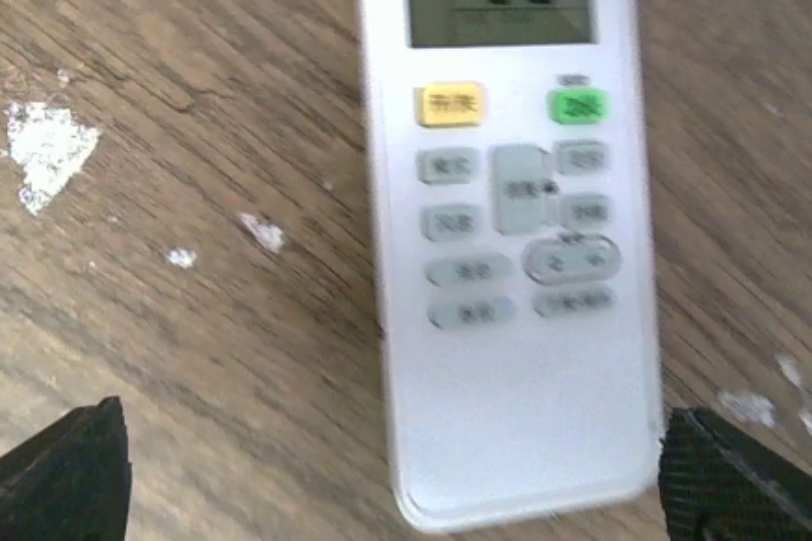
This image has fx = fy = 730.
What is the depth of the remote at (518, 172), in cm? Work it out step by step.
Actual size ≈ 5.5 cm
Opposite edges: (369, 182), (646, 165)
Apparent size = √((646 - 369)² + (182 - 165)²) = 278 px
Distance from the camera = focal length · actual size / apparent size = 730 · 5.5 / 278 = 14.4 cm
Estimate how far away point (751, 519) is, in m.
0.072
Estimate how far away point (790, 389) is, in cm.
17.0
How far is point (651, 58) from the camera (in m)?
0.163
